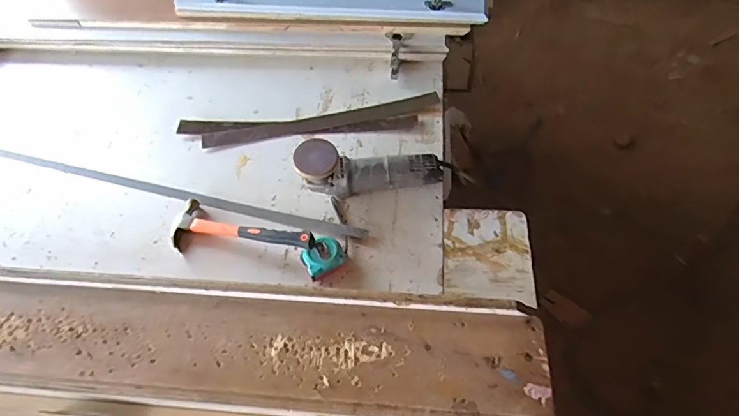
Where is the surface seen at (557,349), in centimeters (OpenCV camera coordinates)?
(61.8, 46.5, 155.7)

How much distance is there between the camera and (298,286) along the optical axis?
2.531 ft

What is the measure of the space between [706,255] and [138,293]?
5.876 feet

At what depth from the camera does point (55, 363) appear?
2.341 ft

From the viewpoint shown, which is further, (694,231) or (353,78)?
(694,231)

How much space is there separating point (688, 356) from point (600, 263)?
0.377 meters

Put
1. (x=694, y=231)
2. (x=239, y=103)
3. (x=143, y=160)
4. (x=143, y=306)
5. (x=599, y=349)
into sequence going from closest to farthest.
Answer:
(x=143, y=306) → (x=143, y=160) → (x=239, y=103) → (x=599, y=349) → (x=694, y=231)

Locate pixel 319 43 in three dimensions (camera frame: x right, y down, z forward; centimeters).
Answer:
(-12.4, -40.5, 116.7)

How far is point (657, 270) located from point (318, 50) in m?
1.365

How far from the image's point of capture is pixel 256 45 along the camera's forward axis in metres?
1.177

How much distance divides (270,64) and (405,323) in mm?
752

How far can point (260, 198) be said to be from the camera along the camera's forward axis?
918 mm

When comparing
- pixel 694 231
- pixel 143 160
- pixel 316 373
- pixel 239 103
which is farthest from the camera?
pixel 694 231

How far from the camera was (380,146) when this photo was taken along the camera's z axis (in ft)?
3.198

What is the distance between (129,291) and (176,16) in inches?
29.53

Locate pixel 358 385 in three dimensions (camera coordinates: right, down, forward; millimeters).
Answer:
(-16, 252, 675)

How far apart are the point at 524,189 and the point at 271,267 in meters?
1.328

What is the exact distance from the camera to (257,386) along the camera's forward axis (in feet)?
2.204

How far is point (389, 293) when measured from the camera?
0.736 metres

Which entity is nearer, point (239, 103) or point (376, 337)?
point (376, 337)

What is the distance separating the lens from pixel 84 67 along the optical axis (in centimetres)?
120.0

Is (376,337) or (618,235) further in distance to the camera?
(618,235)

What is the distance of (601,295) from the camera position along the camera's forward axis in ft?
5.352
